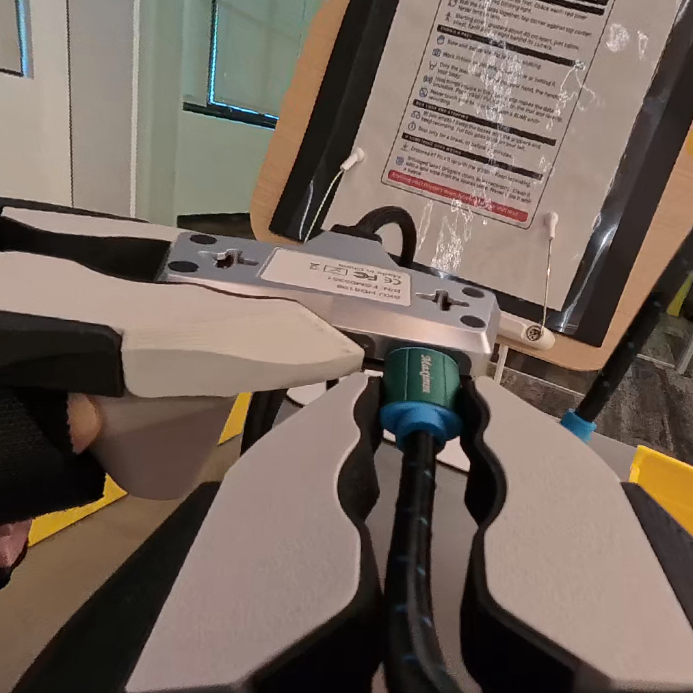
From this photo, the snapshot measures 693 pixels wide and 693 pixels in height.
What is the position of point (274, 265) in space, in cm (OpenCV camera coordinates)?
(-1.8, -2.1, 16.4)

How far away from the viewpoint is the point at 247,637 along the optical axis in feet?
0.221

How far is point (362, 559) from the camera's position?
0.252 feet

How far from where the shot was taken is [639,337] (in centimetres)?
16.7

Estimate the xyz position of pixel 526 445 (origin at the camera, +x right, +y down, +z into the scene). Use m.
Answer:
(0.034, 0.019, 0.097)

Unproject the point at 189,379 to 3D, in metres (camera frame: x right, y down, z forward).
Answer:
(-0.032, 0.009, 0.126)

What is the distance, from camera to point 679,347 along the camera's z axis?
14.031 feet

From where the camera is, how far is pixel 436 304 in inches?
6.01

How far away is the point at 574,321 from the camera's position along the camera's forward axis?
1.296ft

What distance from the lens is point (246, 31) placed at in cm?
461.0

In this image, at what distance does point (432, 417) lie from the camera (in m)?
0.117

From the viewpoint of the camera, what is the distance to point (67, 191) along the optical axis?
357.1 centimetres
